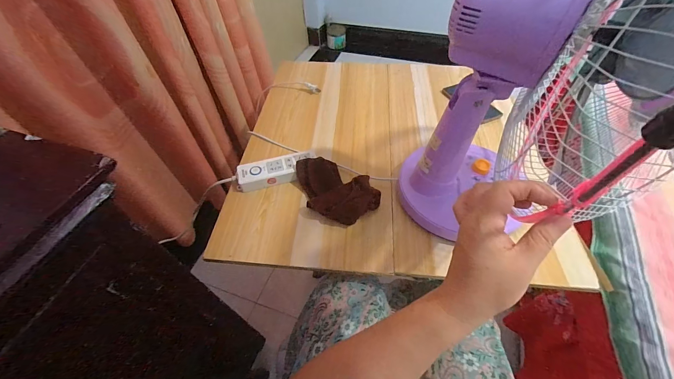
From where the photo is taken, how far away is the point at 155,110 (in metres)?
0.788

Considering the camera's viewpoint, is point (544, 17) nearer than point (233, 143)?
Yes

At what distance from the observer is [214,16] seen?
84.0 centimetres

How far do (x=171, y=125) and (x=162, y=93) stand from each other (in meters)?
0.102

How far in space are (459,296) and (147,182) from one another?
0.959 meters

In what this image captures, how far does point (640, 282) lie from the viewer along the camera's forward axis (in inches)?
20.77

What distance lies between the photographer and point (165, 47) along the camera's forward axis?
751mm

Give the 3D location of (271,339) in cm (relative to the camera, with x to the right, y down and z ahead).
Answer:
(-23.7, 54.1, 102.1)

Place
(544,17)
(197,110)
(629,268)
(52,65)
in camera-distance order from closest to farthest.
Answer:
(544,17)
(629,268)
(52,65)
(197,110)

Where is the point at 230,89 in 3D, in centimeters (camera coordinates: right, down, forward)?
(-37.2, -35.2, 99.3)

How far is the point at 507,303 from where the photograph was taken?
22.8 cm

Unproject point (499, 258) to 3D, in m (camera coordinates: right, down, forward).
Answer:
(0.132, 0.056, 0.230)

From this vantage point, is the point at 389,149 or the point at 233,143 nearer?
the point at 389,149

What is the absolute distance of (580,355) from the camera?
60.7cm

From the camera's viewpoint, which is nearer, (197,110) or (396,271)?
(396,271)

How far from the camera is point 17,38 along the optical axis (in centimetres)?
51.8

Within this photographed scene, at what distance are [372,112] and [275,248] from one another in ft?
1.478

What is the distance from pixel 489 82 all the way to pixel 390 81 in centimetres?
51.1

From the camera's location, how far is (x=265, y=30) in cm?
168.9

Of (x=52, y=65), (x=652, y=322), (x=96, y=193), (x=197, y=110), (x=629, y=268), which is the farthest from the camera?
(x=197, y=110)

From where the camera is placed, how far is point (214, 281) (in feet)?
3.036

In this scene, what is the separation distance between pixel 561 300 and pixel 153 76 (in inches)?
46.04

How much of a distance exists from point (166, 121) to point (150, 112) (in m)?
0.054
